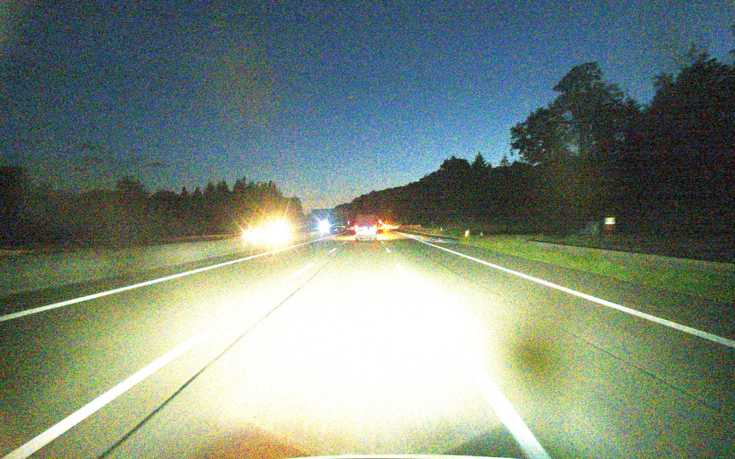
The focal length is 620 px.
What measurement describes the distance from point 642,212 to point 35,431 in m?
56.3

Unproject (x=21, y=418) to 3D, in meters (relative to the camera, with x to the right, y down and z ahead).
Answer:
(-2.85, 1.49, 5.01)

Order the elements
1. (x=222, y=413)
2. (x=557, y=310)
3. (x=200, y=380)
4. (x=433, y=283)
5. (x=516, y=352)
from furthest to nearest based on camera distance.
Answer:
(x=433, y=283) → (x=557, y=310) → (x=516, y=352) → (x=200, y=380) → (x=222, y=413)

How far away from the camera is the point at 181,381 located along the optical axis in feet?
20.4

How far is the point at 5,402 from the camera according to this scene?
5.43 meters

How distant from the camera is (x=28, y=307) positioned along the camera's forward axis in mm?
11889

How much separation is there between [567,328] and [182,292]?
912 centimetres

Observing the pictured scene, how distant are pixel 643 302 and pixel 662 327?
3555 mm

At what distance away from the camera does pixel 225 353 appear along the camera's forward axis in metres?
7.67

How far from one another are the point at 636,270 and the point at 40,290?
652 inches

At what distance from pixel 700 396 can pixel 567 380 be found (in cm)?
121

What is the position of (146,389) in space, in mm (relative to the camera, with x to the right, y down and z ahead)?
(-2162, 1489, 5877)

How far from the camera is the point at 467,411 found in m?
5.30

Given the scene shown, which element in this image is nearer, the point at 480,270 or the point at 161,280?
the point at 161,280

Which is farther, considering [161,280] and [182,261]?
[182,261]

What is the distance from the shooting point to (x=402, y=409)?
5412 millimetres

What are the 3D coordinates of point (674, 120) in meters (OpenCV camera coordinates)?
(36.47, -12.20, 74.90)

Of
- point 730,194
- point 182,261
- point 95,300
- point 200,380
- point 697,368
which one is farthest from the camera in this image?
point 730,194

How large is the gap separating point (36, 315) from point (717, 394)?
10.3 m

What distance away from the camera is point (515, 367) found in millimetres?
7116

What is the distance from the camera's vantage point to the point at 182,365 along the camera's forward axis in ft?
22.8

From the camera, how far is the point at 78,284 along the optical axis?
55.6ft

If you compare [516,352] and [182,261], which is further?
[182,261]
